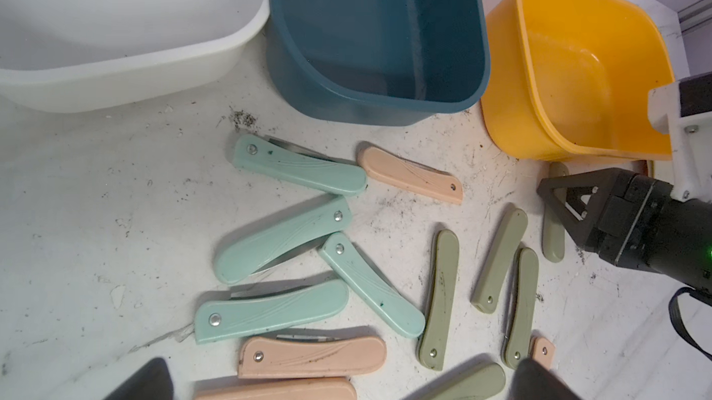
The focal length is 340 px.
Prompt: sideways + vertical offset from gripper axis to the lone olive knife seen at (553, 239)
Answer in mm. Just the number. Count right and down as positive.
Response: 204, 108

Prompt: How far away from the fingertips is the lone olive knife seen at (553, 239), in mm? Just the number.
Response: 317

